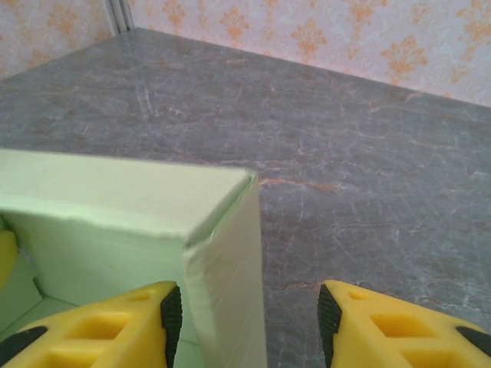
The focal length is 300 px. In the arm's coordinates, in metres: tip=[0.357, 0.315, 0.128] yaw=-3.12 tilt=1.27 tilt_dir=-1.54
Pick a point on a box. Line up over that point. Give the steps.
Box: at (161, 234)
Where the gripper would land: (249, 296)
Offset right in the image: about -0.020 m
Offset up in the image: about -0.002 m
Image right, in the arm's axes = (cos(yaw), sin(yaw)) = (cos(-3.12), sin(-3.12)) = (-1.000, -0.022)
Image up, in the arm's axes = (-sin(yaw), cos(yaw)) = (0.022, -1.000)
Move = offset right * image right + offset up * image up = -0.020 * (-1.000, -0.022) + (-0.002) * (0.022, -1.000) = (0.020, 0.002) m
Target = tip + move = (0.357, 0.315) + (0.020, 0.002) = (0.377, 0.317) m
Length of the move = sqrt(0.020^2 + 0.002^2) = 0.02010 m
Already lined up (within 0.02 m)? 0.02010 >= 0.02, so no
